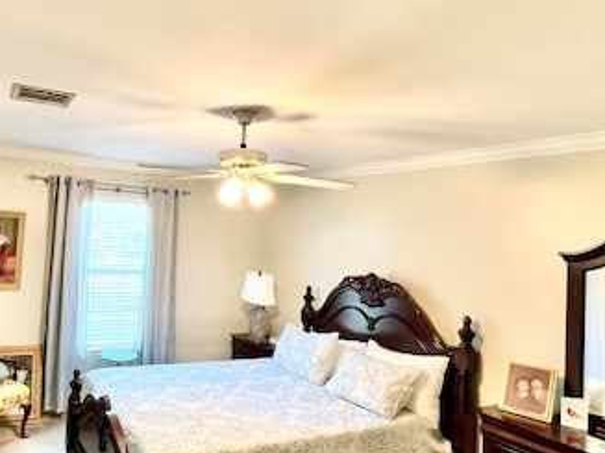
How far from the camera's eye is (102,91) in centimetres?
232

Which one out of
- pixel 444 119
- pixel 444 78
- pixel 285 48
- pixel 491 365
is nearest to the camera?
pixel 285 48

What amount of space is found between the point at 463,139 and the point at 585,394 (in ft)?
5.24

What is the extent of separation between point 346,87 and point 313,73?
0.25 meters

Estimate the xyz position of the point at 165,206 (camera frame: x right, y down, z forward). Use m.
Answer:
(-1.45, -0.21, 4.94)

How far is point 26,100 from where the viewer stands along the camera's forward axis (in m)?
2.46

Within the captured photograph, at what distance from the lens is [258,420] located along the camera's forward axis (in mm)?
3015

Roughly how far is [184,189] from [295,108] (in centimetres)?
277

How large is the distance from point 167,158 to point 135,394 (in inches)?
82.7

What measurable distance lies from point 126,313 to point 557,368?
3.53 metres

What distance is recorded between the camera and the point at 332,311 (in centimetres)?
470

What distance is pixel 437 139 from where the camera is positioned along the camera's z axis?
345 cm

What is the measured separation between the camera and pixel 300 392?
12.2ft

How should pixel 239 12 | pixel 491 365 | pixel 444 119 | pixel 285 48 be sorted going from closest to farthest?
pixel 239 12 < pixel 285 48 < pixel 444 119 < pixel 491 365

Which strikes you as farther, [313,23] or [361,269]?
[361,269]

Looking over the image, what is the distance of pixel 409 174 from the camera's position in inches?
168

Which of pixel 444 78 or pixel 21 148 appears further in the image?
pixel 21 148

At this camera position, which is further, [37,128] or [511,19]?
[37,128]

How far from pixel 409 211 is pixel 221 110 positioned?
2077mm

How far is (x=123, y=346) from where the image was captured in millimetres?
4721

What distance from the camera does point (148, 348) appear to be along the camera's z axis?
15.8 feet

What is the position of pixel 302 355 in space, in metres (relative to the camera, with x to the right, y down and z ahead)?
(-0.05, 1.06, 4.21)

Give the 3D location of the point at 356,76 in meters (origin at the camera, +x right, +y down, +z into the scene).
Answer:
(0.20, -0.65, 2.19)
